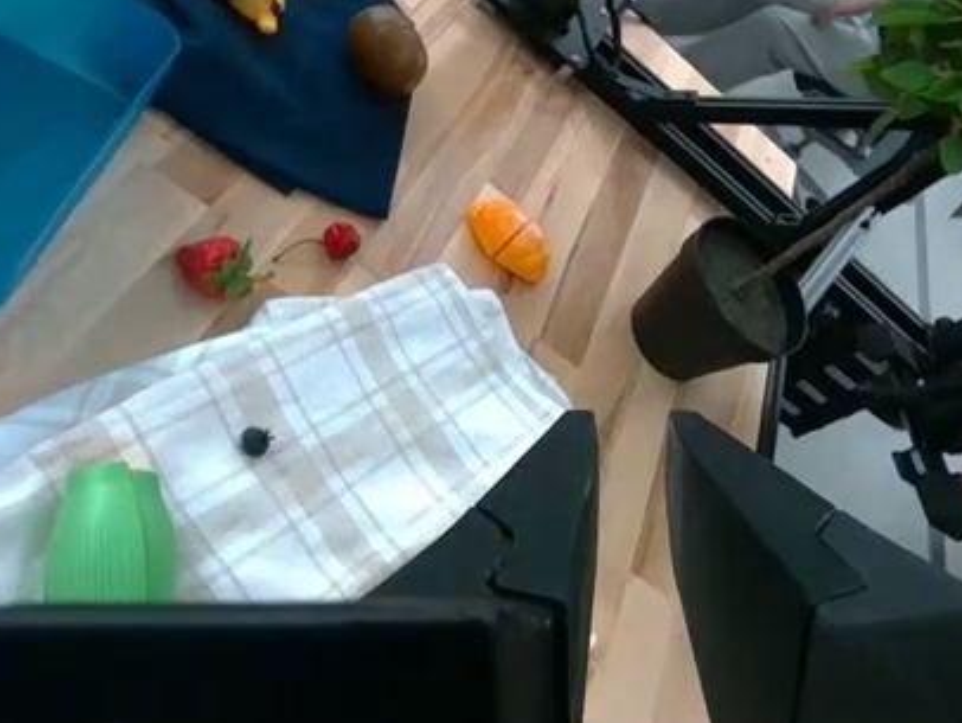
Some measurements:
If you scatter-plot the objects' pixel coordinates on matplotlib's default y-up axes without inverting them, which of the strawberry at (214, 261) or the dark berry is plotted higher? the dark berry
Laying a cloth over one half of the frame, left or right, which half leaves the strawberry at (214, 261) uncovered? right
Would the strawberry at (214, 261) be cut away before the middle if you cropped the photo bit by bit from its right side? no
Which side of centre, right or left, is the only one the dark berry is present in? left
